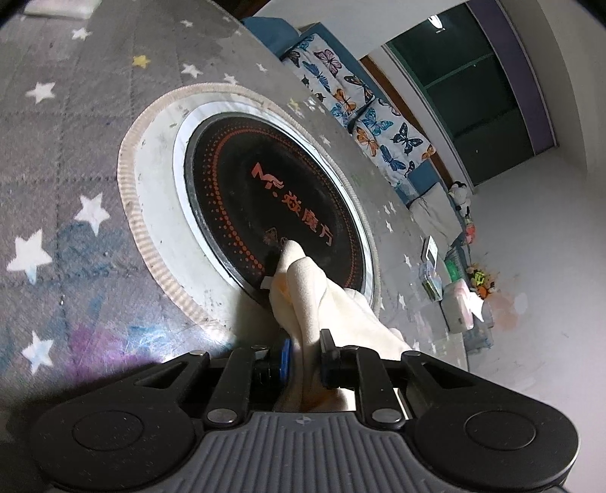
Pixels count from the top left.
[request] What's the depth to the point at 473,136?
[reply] 2.46 metres
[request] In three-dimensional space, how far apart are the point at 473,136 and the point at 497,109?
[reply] 0.45 metres
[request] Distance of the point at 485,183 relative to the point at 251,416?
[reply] 3.66 metres
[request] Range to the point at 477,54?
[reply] 1.76 metres
